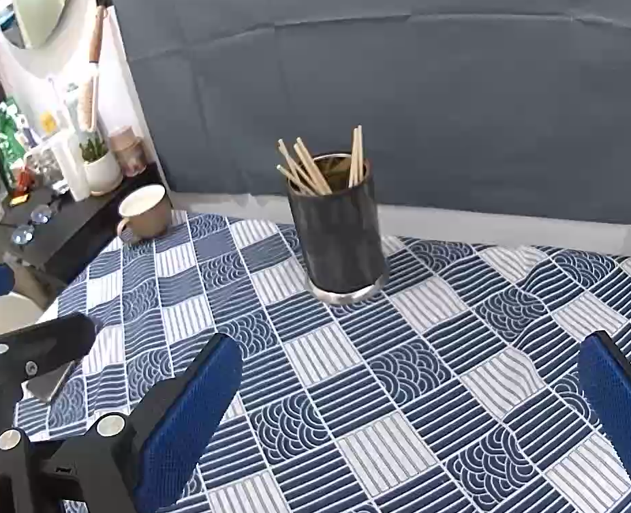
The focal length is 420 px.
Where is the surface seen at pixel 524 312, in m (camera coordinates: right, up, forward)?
(0.250, -0.072, 0.462)

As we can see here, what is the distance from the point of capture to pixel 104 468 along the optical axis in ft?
0.22

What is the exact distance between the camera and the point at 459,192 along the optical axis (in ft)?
1.99

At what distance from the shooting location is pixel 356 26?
19.86 inches

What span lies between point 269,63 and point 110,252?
464 mm

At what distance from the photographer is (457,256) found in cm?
56.5

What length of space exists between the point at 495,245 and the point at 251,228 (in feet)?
1.33

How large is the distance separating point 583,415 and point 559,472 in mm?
71

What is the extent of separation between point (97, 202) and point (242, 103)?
38.3 cm

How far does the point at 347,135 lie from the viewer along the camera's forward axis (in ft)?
2.04

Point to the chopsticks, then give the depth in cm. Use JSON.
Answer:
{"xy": [311, 170], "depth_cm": 52.1}

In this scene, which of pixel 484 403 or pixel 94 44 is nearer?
pixel 484 403

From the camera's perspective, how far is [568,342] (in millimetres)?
413

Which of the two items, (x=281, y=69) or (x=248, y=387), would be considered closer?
(x=248, y=387)

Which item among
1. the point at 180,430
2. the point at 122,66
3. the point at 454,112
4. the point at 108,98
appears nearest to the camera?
the point at 180,430

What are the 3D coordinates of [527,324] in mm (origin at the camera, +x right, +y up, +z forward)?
(243, -84, 442)

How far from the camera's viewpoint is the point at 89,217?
75.4cm

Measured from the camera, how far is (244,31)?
579 millimetres
